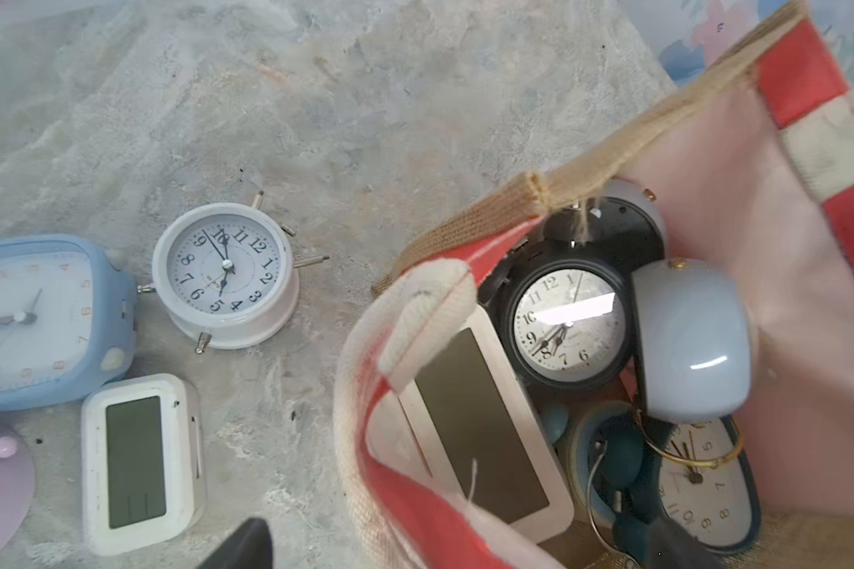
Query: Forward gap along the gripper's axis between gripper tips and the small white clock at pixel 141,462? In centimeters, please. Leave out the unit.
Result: 12.6
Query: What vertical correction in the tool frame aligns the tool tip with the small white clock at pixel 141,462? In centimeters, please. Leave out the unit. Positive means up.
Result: -11.8
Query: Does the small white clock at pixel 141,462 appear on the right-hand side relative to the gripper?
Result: nope
